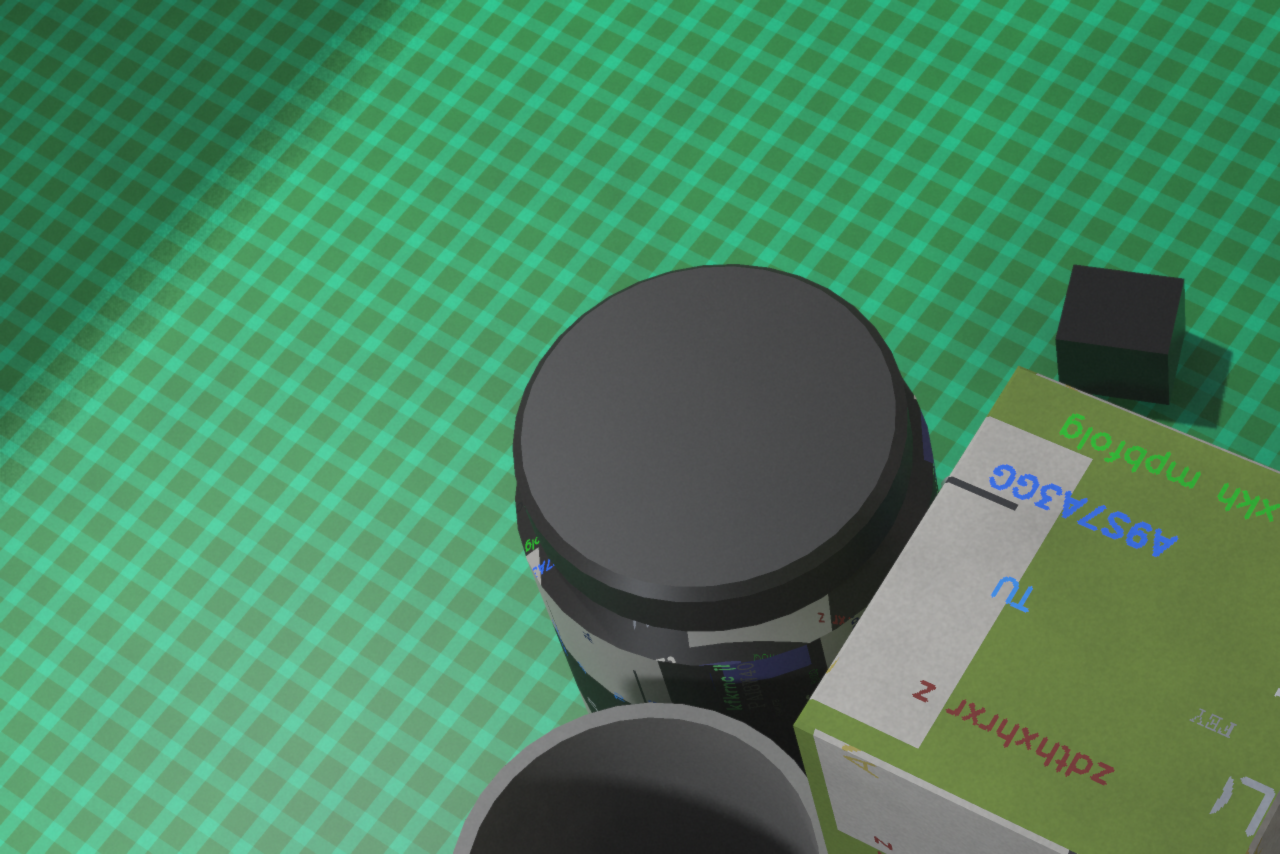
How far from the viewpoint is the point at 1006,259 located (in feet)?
2.309

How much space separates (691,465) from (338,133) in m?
0.260

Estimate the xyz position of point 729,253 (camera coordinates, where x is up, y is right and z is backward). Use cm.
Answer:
(4.3, 2.2, -71.8)

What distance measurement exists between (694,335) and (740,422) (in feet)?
0.071

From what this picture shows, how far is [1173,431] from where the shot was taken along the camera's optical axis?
46.2 cm

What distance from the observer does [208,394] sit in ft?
2.368

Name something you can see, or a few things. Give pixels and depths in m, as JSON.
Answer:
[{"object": "jar", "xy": [716, 489], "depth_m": 0.526}]

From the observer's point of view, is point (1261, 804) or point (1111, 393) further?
point (1111, 393)

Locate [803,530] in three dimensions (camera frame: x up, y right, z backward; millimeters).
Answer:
(-18, 29, -518)

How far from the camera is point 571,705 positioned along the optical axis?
65.8 cm

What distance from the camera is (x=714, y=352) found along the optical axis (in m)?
0.542

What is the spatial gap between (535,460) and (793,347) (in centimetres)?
5.2

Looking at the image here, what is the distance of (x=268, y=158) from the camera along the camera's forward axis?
75.9 centimetres

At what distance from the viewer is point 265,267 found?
2.428 ft

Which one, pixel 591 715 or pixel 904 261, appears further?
pixel 904 261

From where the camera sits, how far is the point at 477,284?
0.726m

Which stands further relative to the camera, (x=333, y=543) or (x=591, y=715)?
(x=333, y=543)

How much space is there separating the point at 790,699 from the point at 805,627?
0.021m
